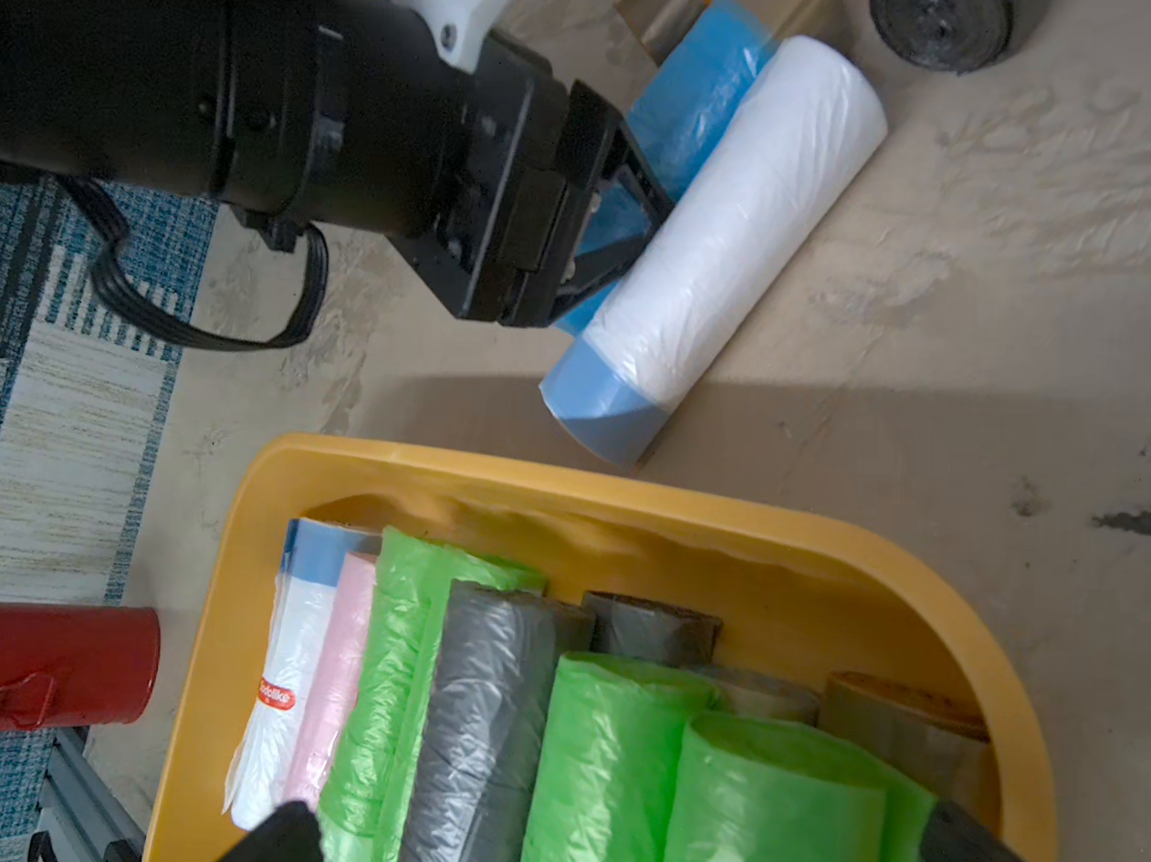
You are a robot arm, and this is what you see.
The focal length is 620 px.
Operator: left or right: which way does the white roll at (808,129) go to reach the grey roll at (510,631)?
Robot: left
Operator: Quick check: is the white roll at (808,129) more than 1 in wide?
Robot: Yes
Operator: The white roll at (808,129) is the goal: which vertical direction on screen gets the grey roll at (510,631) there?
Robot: up
